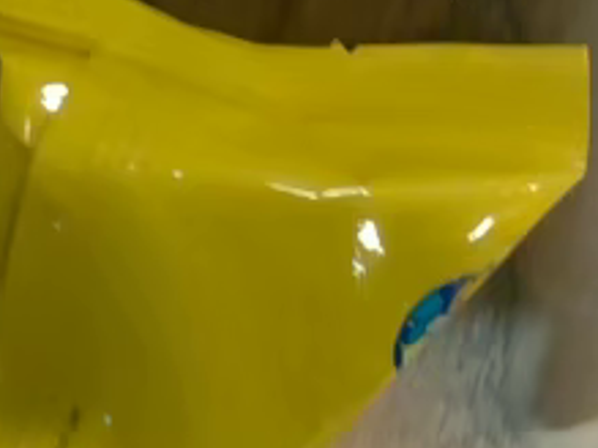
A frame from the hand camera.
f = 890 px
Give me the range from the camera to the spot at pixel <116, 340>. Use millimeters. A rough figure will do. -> 79 millimeters.
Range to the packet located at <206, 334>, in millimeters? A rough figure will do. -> 79 millimeters.
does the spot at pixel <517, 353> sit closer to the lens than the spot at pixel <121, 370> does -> No.
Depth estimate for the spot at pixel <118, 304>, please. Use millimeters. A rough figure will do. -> 77 millimeters.
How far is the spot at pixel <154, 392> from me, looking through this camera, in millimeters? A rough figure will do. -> 80 millimeters.
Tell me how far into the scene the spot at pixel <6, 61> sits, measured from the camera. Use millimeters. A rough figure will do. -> 76 millimeters.
